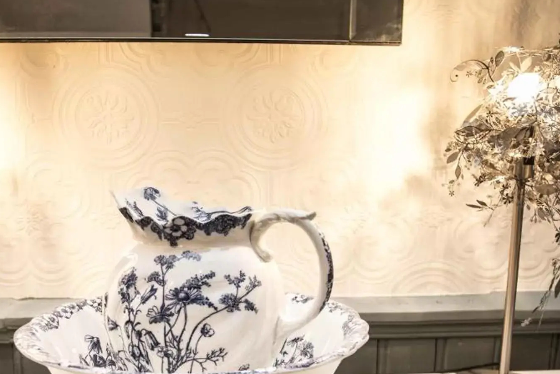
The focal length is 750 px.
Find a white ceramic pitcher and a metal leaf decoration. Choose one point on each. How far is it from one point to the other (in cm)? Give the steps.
White ceramic pitcher: at (204, 287), depth ~ 79.1 cm
Metal leaf decoration: at (550, 139), depth ~ 90.0 cm
Gap in the image plane ~ 44.8 cm
Depth gap = 90.0 - 79.1 = 10.9 cm
Distance = sqrt(gap in the image plane**2 + depth gap**2) = sqrt(44.8**2 + 10.9**2) = 46.1 cm
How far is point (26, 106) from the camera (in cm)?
109.8
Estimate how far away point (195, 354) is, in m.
0.795
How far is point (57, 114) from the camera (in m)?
1.101
